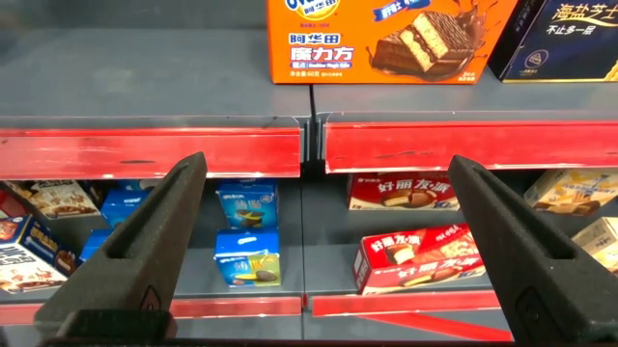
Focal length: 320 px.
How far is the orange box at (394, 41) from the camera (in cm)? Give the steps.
Real span ≈ 17.1 cm
Opposite edges: (269, 41), (495, 41)
Apparent span = 495 - 269 = 226 px
Distance = focal length · real span / apparent span = 320 · 17.1 / 226 = 24.2 cm
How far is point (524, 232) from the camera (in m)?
0.08
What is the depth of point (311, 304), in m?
0.57
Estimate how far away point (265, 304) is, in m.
0.56
